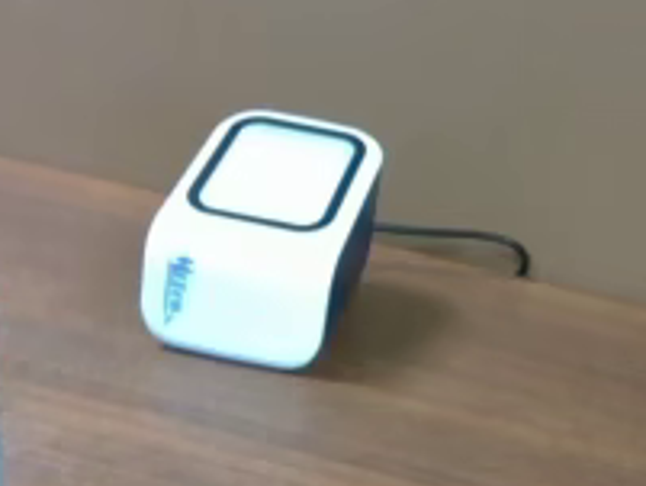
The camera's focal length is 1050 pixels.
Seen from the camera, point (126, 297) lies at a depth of 0.57 m.
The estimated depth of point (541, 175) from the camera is 0.61 m.
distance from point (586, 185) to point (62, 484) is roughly 0.33 m
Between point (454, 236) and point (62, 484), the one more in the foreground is point (62, 484).
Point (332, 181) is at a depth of 0.53 m.
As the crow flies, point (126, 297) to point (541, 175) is 0.24 m.
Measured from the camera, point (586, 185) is 0.60 m away.
